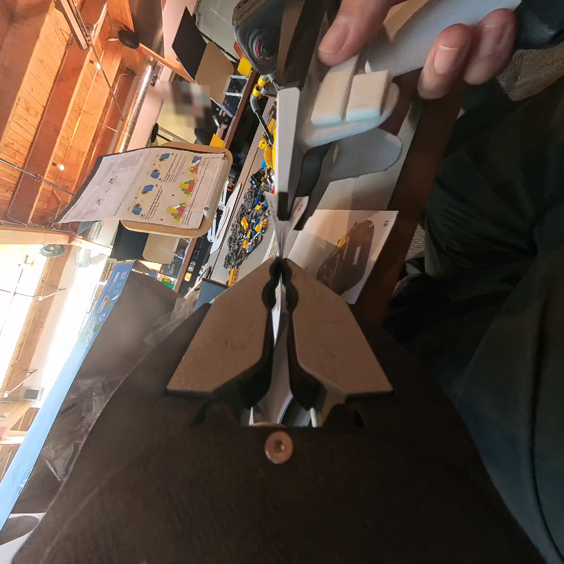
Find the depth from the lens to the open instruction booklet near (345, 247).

around 18.2 centimeters

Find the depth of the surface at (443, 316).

around 24.7 centimeters

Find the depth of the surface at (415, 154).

around 15.8 centimeters

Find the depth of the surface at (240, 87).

around 197.9 centimeters

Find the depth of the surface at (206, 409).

around 6.0 centimeters

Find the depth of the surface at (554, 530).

around 13.0 centimeters

